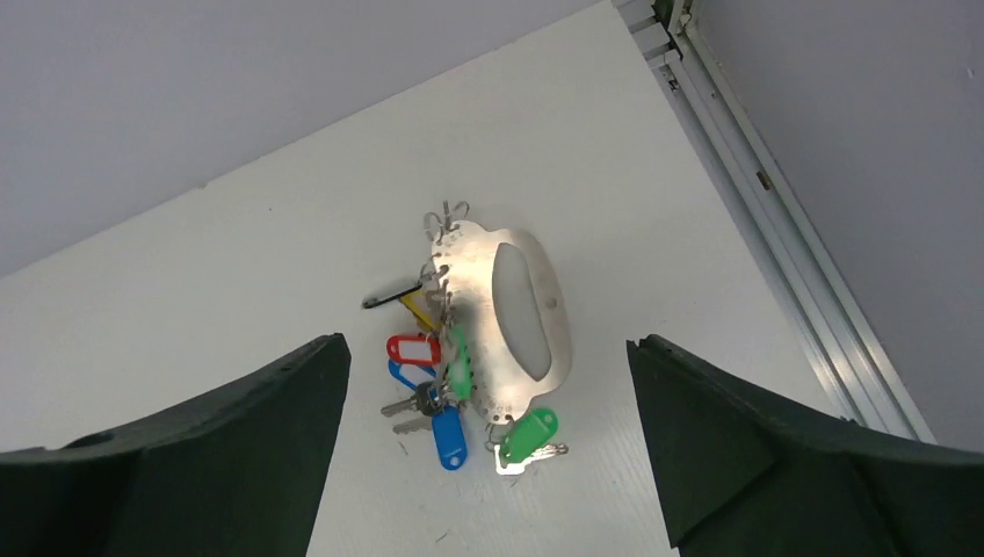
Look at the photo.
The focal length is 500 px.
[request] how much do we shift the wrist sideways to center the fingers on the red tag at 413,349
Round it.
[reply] 6 centimetres left
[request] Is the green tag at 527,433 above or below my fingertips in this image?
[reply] below
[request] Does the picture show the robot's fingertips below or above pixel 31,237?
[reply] below
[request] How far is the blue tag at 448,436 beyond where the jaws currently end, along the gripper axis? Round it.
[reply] approximately 7 centimetres
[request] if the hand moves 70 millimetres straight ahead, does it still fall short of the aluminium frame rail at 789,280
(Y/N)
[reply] Y
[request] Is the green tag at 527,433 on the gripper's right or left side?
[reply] right
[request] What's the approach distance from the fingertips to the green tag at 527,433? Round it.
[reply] approximately 7 centimetres
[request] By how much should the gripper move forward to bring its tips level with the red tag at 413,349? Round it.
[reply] approximately 13 centimetres
